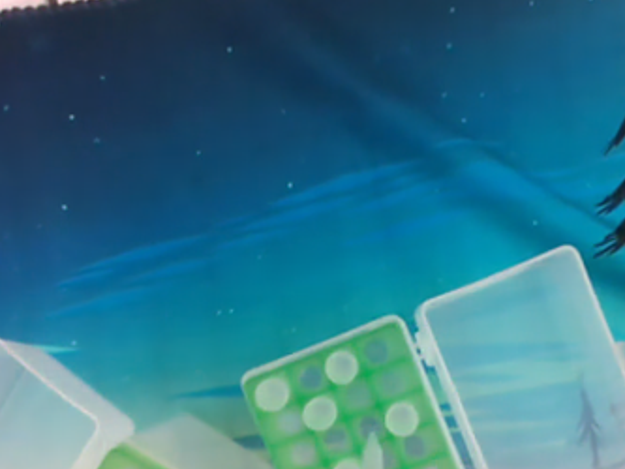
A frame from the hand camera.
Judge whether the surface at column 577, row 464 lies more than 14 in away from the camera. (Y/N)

Y.

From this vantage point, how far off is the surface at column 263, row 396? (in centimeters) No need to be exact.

40 cm.

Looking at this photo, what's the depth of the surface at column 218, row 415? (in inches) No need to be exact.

22 in.

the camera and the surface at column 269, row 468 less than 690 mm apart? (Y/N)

Y.

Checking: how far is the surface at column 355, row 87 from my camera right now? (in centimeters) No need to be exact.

55 cm.

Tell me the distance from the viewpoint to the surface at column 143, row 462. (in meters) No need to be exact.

0.42 m.

